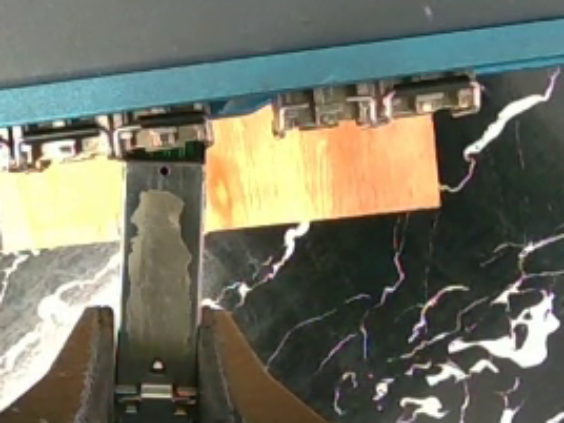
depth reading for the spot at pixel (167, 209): 5.2 in
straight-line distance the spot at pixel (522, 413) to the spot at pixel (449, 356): 1.9 in
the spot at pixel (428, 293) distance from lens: 17.3 in
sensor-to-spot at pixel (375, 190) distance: 16.7 in
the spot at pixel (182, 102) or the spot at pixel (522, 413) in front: The spot at pixel (182, 102)
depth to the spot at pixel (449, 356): 17.4 in
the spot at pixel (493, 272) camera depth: 17.4 in
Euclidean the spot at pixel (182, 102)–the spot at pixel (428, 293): 13.6 in
